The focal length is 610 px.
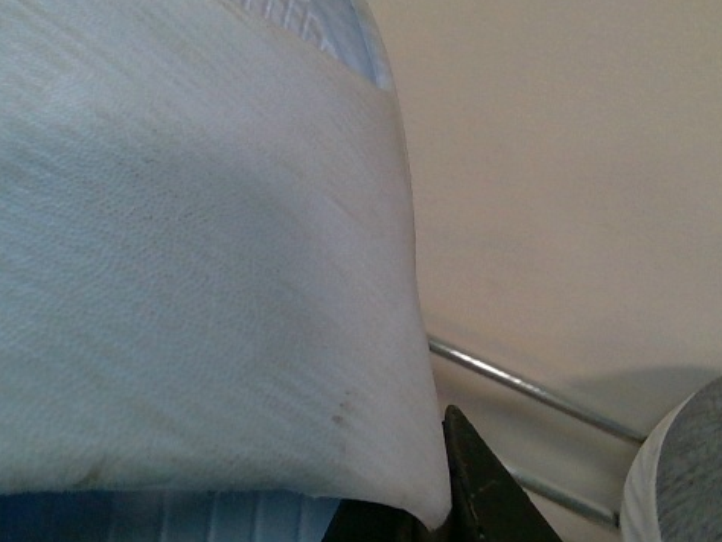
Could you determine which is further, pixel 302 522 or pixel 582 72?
pixel 582 72

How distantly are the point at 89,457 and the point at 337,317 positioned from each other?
0.099ft

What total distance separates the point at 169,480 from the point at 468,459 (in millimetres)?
35

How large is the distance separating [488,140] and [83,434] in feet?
0.904

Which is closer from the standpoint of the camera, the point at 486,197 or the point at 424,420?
the point at 424,420

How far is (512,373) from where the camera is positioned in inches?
14.80

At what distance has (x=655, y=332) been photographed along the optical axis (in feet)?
1.054

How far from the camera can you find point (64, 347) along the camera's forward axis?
0.204ft

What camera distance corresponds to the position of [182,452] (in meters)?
0.064

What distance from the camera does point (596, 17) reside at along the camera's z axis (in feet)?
0.858

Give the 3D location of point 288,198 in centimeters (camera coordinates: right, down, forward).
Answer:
(-0.9, -0.9, 7.6)

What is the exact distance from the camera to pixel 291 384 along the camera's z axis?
6.8cm

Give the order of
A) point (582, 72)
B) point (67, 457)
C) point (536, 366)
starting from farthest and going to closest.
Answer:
point (536, 366)
point (582, 72)
point (67, 457)

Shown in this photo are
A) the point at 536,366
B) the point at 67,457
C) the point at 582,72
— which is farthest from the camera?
the point at 536,366

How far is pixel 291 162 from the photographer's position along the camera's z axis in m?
0.078

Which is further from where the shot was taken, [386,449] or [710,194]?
[710,194]

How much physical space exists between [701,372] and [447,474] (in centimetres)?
30.4

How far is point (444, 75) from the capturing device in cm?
30.1

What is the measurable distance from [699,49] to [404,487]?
0.841ft

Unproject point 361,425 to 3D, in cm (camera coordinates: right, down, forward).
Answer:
(0.0, 1.8, 6.9)

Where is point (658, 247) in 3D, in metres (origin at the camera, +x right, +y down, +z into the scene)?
(0.148, -0.012, 0.297)

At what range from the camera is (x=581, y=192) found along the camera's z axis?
0.300 meters
